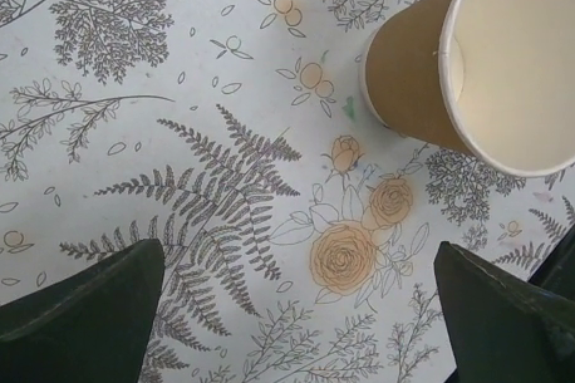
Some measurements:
Looking at the gripper, is the small tapered tan paper cup at [502, 69] off to its left or its right? -> right
find the forward offset of the small tapered tan paper cup at [502, 69] from the fingertips along the gripper's axis
(Unit: cm) -> 12.8
